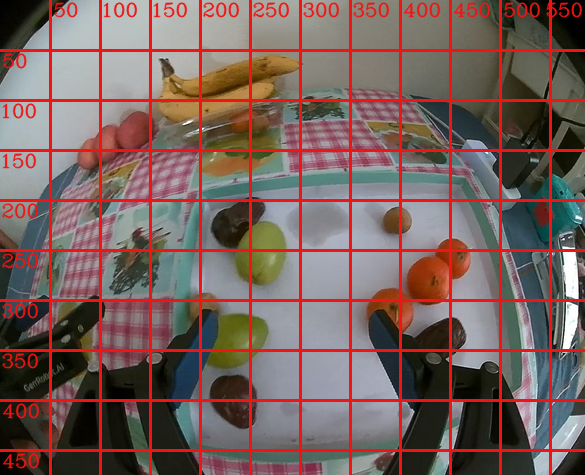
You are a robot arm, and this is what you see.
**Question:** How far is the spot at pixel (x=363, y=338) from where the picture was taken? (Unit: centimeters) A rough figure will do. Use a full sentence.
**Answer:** The camera sees the spot at pixel (x=363, y=338) at a depth of 16 cm.

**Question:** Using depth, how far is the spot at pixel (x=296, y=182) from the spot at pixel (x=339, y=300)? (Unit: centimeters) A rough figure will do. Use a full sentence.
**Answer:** From the spot at pixel (x=296, y=182) to the spot at pixel (x=339, y=300) it is 11 cm.

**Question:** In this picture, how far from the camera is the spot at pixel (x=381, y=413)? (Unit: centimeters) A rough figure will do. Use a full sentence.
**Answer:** In this image, the depth of the spot at pixel (x=381, y=413) is roughly 13 cm.

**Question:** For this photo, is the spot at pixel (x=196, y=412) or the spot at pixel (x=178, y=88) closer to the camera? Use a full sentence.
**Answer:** Of the spot at pixel (x=196, y=412) and the spot at pixel (x=178, y=88), the camera is closer to the spot at pixel (x=196, y=412).

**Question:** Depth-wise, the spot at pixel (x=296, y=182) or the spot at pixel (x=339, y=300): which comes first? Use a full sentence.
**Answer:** Between the spot at pixel (x=296, y=182) and the spot at pixel (x=339, y=300), the one that comes first in depth is the spot at pixel (x=339, y=300).

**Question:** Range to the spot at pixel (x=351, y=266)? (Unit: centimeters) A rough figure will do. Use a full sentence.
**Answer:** The image puts the spot at pixel (x=351, y=266) at a depth of 19 cm.

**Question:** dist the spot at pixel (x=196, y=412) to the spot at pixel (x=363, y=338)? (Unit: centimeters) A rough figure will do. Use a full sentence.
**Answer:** From the spot at pixel (x=196, y=412) to the spot at pixel (x=363, y=338) it is 15 cm.

